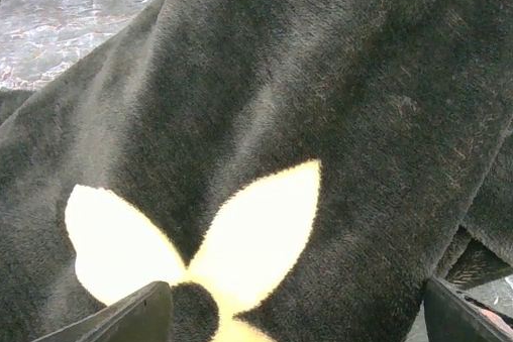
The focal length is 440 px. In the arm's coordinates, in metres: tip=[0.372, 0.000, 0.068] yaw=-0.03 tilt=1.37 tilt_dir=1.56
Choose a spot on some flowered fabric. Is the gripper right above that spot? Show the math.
Flowered fabric: pixel (292, 196)
Going straight down, the gripper lands at: (297, 294)
Error right in the image ≈ -0.001 m
Error up in the image ≈ 0.035 m
Image right, in the arm's axes = (cos(yaw), sin(yaw)) = (cos(-0.03), sin(-0.03)) = (1.000, -0.030)
Image up, in the arm's axes = (-sin(yaw), cos(yaw)) = (0.030, 1.000)
Move = error right * image right + error up * image up = -0.001 * (1.000, -0.030) + 0.035 * (0.030, 1.000) = (0.000, 0.035) m
New position = tip + move = (0.372, 0.000) + (0.000, 0.035) = (0.372, 0.035) m
Distance to move = sqrt(0.000^2 + 0.035^2) = 0.035 m
Lined up (within 0.02 m)? 0.035 >= 0.02, so no
